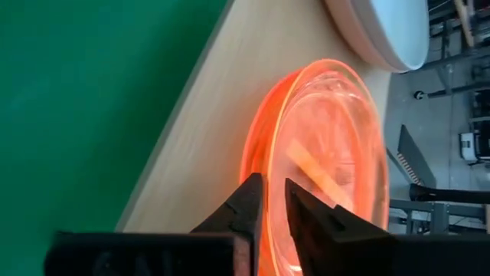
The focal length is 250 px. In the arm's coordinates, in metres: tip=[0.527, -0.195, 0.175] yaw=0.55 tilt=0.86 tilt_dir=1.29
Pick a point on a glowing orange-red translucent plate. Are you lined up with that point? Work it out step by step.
Glowing orange-red translucent plate: pixel (325, 153)
Going straight down, the gripper lands at: (235, 184)
Offset right in the picture ≈ 0.085 m
Offset up in the picture ≈ 0.023 m
Picture right, in the arm's axes = (cos(yaw), sin(yaw)) = (cos(0.55), sin(0.55)) = (0.853, 0.523)
Picture up, in the arm's axes = (-sin(yaw), cos(yaw)) = (-0.523, 0.853)
Move = offset right · picture right + offset up · picture up = 0.085 · (0.853, 0.523) + 0.023 · (-0.523, 0.853) = (0.060, 0.064) m
Goal = tip + move = (0.527, -0.195) + (0.060, 0.064) = (0.587, -0.131) m
Distance to move = √(0.060² + 0.064²) = 0.088 m
Lined up (within 0.02 m)? 0.088 ≥ 0.02, so no
